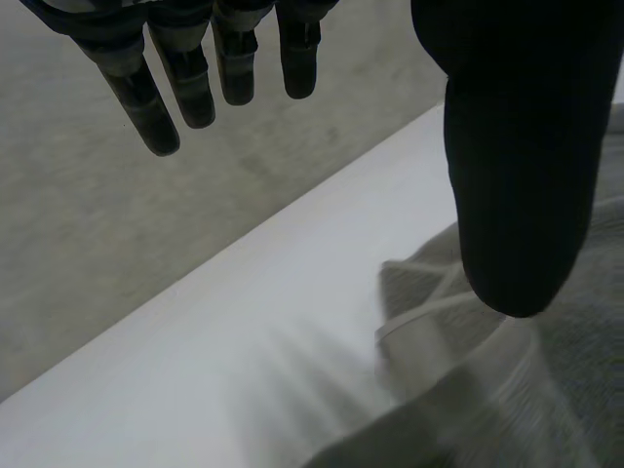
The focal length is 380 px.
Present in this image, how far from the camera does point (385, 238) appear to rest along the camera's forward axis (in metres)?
0.437

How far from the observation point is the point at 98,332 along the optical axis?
25.18 inches

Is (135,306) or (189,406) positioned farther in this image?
(135,306)

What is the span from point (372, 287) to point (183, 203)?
42.8cm

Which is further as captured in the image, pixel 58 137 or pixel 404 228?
pixel 58 137

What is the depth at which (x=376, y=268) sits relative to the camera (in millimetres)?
393

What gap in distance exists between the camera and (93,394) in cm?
47.0

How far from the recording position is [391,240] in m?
0.426

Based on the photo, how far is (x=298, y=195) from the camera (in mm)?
765

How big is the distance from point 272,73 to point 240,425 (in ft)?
1.990

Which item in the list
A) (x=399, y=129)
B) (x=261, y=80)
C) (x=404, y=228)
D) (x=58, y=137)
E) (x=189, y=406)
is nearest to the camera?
(x=189, y=406)

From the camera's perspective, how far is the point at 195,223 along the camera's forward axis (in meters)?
0.684

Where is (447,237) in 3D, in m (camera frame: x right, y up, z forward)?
(0.131, 0.000, 0.373)

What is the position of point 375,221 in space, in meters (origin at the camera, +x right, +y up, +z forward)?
(0.080, 0.020, 0.486)

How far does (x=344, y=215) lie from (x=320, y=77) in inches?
13.54

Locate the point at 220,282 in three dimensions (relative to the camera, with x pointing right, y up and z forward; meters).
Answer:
(-0.139, -0.068, 0.578)

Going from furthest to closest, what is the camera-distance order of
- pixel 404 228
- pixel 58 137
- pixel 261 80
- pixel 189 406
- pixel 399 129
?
pixel 399 129 > pixel 261 80 > pixel 58 137 > pixel 404 228 > pixel 189 406

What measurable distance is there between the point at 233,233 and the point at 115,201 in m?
0.205

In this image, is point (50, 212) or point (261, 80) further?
point (261, 80)

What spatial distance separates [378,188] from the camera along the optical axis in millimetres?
585

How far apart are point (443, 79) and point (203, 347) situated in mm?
796

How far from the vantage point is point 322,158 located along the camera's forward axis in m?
0.778

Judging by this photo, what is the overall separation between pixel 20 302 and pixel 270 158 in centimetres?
46.9
